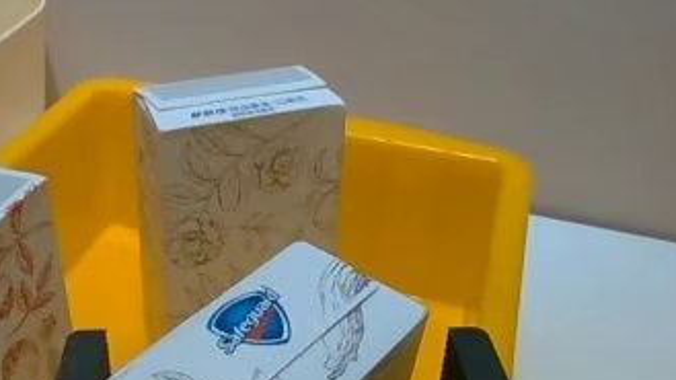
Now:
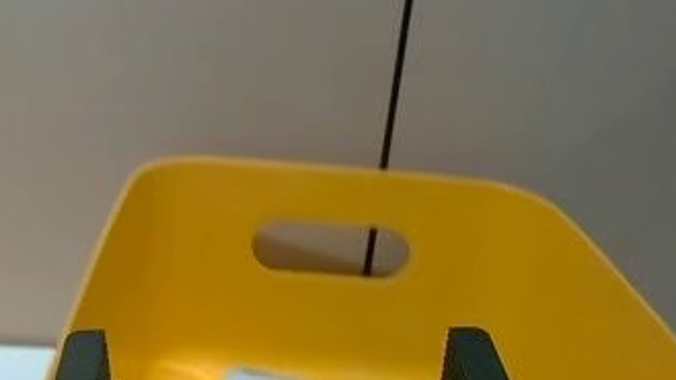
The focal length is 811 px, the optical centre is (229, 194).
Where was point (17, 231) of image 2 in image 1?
[601, 85]
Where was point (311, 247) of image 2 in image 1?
out of view
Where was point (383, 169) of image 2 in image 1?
out of view
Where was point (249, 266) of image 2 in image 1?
out of view
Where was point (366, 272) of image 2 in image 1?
out of view
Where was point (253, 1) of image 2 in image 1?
out of view
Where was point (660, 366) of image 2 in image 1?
out of view
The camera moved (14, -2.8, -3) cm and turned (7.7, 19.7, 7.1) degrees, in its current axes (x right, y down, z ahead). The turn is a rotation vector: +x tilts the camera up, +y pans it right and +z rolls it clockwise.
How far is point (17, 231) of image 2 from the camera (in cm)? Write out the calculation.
Same point in image 1: (601, 85)
Lens distortion: small
Without the rotation = (601, 85) rotated by (-7.7, -19.7, -7.1) degrees = (289, 176)
Parallax in x = 289 - 17 = 272 px
Pixels from centre = 289 - 229 = 60 px
Depth = (focal length * move right - pixels from centre * move ahead) / parallax = (811 * 14 - 60 * (-3)) / 272 = (11354 - (-180)) / 272 = 11534 / 272 = 42.4 cm
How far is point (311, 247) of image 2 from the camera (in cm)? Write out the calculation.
Same point in image 1: out of view, so can't triangulate
Depth by eye ≈ 43.2 cm
